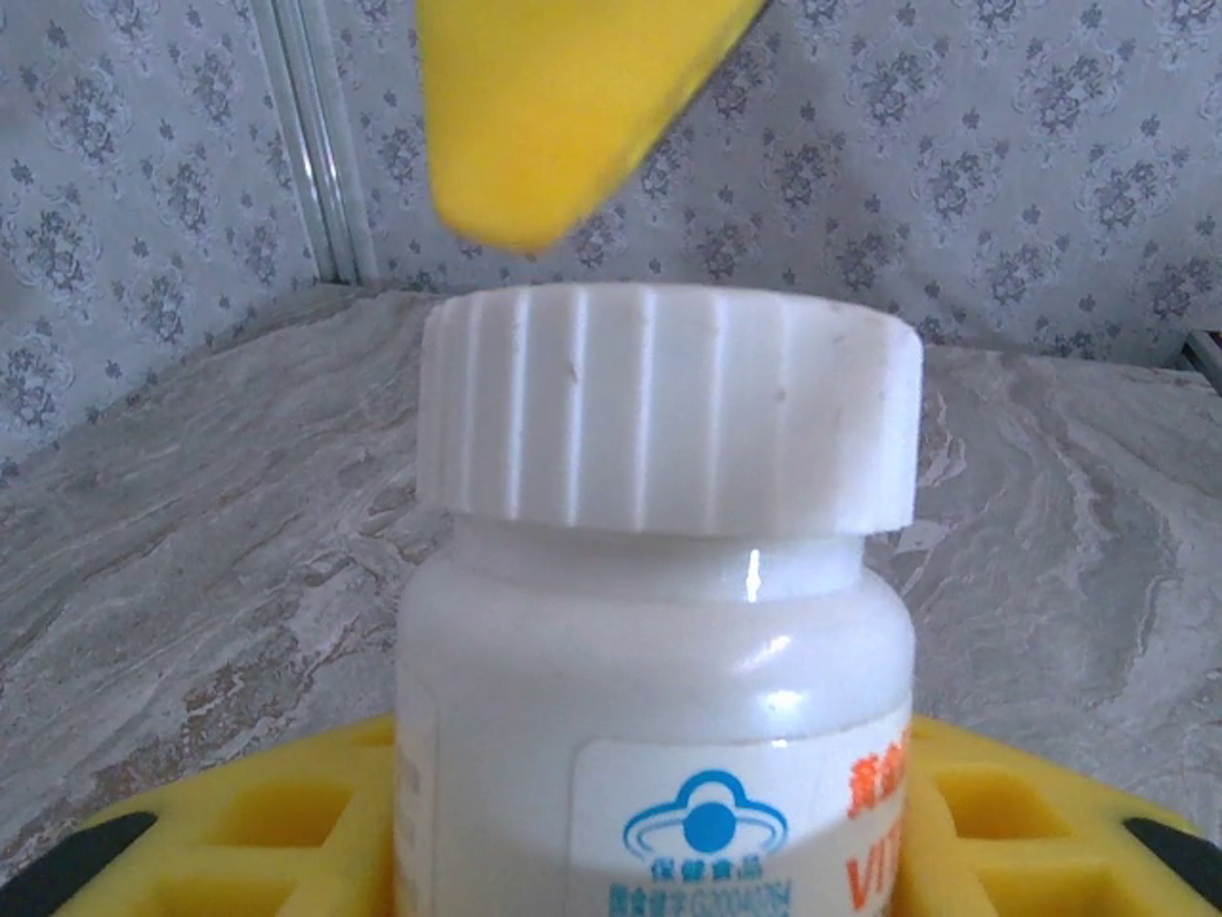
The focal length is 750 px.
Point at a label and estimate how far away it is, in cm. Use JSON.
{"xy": [770, 830], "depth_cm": 4.6}
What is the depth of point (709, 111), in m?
0.579
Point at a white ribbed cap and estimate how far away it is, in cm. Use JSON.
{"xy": [587, 405], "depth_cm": 4.6}
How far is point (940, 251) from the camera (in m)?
0.591
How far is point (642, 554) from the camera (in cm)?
4.7
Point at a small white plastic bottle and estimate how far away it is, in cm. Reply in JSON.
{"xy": [655, 654], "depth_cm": 4.6}
